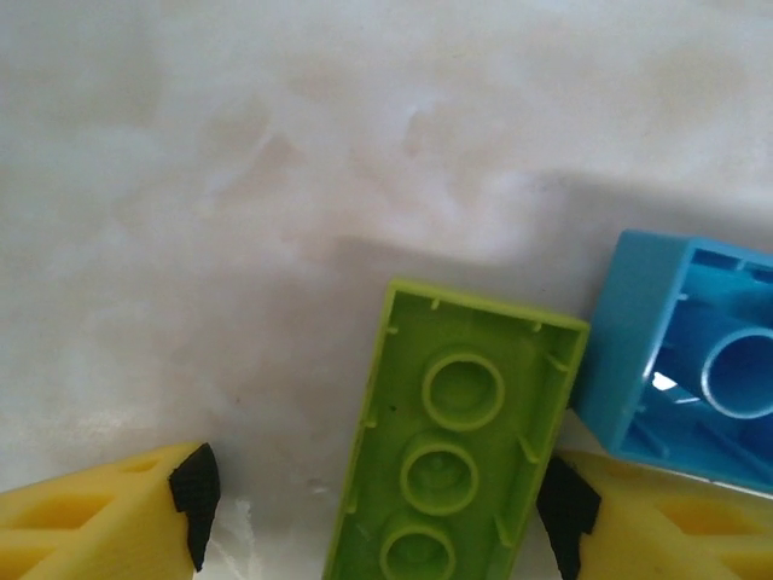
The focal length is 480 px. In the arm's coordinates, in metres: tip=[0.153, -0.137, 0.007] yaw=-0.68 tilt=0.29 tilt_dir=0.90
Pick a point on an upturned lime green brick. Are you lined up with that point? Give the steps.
Upturned lime green brick: pixel (452, 447)
Spot straight below the gripper: (382, 467)
Error right in the picture ≈ 0.011 m
Error up in the picture ≈ 0.012 m
Picture right, in the arm's axes = (cos(yaw), sin(yaw)) = (cos(-0.68), sin(-0.68)) = (0.778, -0.629)
Picture up, in the arm's axes = (-sin(yaw), cos(yaw)) = (0.629, 0.778)
Move = error right × picture right + error up × picture up = 0.011 × (0.778, -0.629) + 0.012 × (0.629, 0.778) = (0.016, 0.002) m
New position = tip + move = (0.153, -0.137) + (0.016, 0.002) = (0.169, -0.135) m
Distance to move = √(0.016² + 0.002²) = 0.016 m
Lined up (within 0.02 m)? 0.016 < 0.02, so yes
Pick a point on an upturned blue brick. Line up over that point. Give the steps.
Upturned blue brick: pixel (689, 352)
Spot straight below the gripper: (382, 467)
Error right in the picture ≈ 0.045 m
Error up in the picture ≈ 0.031 m
Picture right, in the arm's axes = (cos(yaw), sin(yaw)) = (cos(-0.68), sin(-0.68)) = (0.778, -0.629)
Picture up, in the arm's axes = (-sin(yaw), cos(yaw)) = (0.629, 0.778)
Move = error right × picture right + error up × picture up = 0.045 × (0.778, -0.629) + 0.031 × (0.629, 0.778) = (0.055, -0.004) m
New position = tip + move = (0.153, -0.137) + (0.055, -0.004) = (0.208, -0.141) m
Distance to move = √(0.055² + (-0.004)²) = 0.055 m
Lined up already (within 0.02 m)? 0.055 ≥ 0.02, so no
